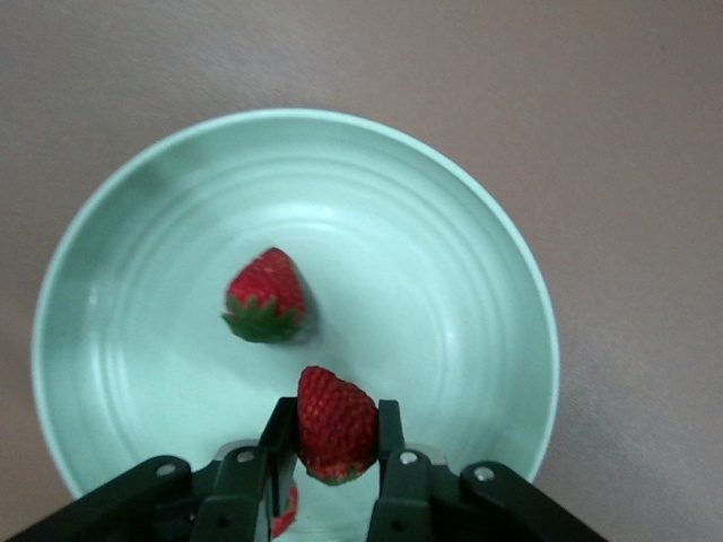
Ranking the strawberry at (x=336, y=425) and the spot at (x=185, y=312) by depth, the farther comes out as the spot at (x=185, y=312).
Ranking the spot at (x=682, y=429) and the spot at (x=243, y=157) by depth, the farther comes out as the spot at (x=682, y=429).
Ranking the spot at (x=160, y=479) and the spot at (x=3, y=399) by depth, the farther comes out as the spot at (x=3, y=399).
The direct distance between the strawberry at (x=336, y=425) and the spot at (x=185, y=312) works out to 87 millimetres.
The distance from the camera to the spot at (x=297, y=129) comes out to 159 millimetres.
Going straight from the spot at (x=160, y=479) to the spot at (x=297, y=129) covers 119 millimetres.
